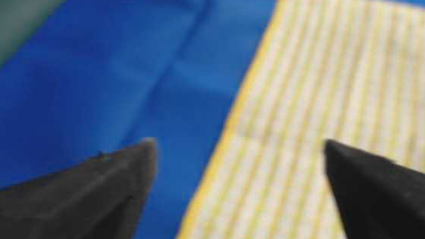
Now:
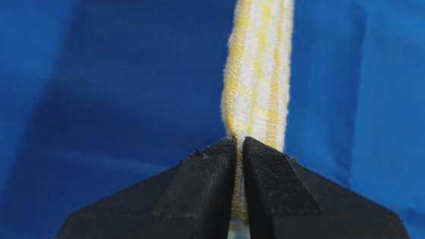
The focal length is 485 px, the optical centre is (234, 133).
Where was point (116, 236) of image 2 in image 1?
on the gripper
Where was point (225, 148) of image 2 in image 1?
on the gripper
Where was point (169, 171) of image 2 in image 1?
on the gripper
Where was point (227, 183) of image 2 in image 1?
on the gripper
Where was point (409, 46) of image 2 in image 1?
out of view
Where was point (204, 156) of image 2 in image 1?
on the gripper
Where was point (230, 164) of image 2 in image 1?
on the gripper
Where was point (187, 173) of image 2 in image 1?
on the gripper
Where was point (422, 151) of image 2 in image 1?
out of view
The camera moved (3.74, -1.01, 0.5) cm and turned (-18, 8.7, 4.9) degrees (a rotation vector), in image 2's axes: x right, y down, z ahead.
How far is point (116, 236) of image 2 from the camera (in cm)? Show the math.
In image 1: it moves with the camera, so can't triangulate
Estimated depth: about 8.7 cm
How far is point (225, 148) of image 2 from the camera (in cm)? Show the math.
In image 1: it moves with the camera, so can't triangulate
Estimated depth: about 14.7 cm
